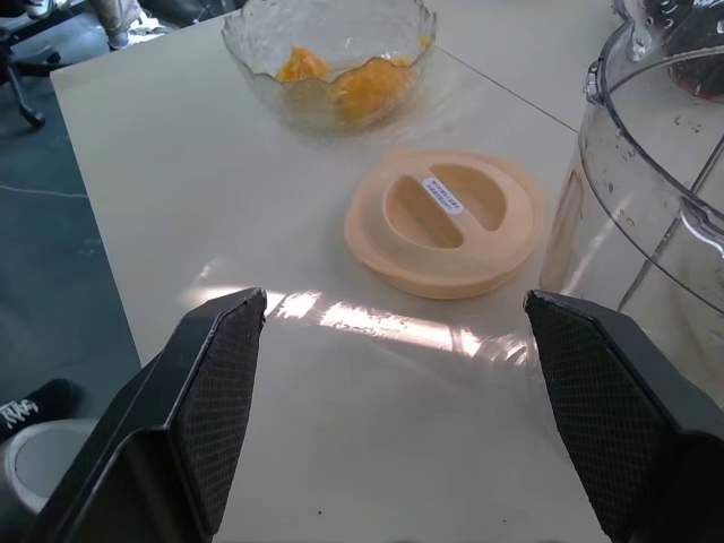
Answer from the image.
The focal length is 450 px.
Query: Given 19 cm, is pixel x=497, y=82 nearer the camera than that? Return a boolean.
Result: false
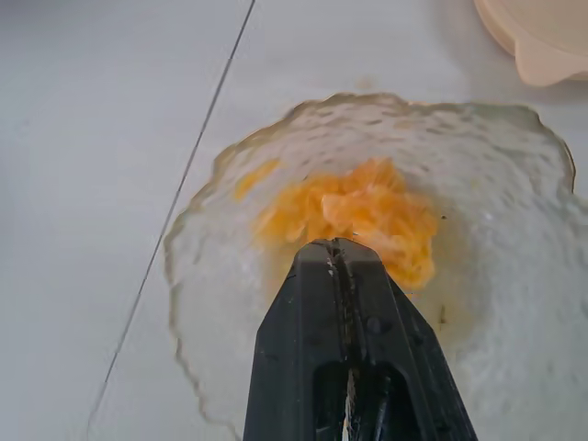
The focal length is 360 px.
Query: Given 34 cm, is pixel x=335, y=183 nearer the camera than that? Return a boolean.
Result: true
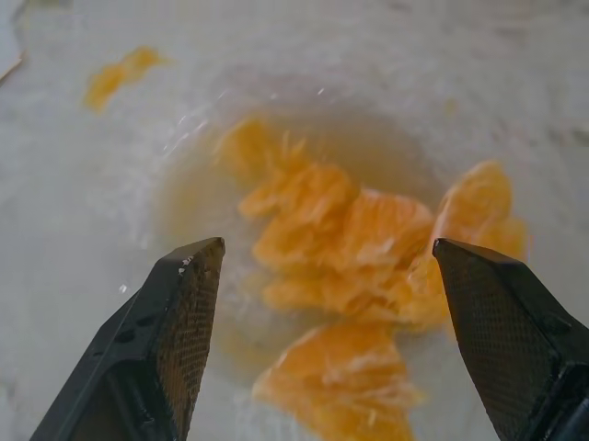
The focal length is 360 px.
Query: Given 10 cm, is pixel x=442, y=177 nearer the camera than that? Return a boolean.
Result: false
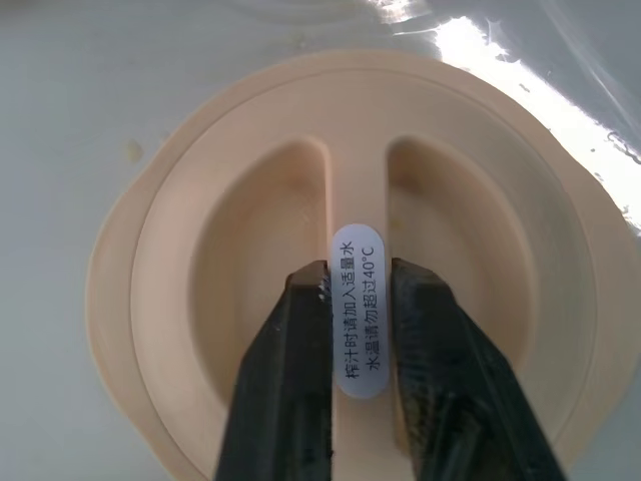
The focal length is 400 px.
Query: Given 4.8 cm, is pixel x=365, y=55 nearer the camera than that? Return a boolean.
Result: false
